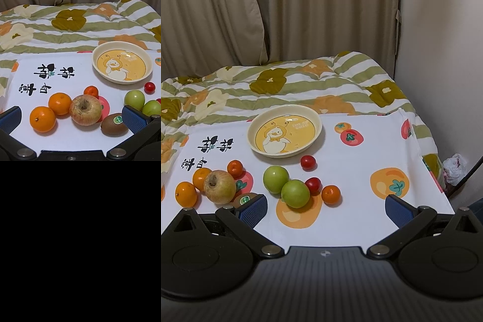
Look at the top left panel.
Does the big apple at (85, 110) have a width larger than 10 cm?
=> No
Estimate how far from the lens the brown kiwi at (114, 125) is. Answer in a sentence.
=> The depth is 31.3 cm.
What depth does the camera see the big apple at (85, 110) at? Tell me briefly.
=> Somewhere near 32.6 cm.
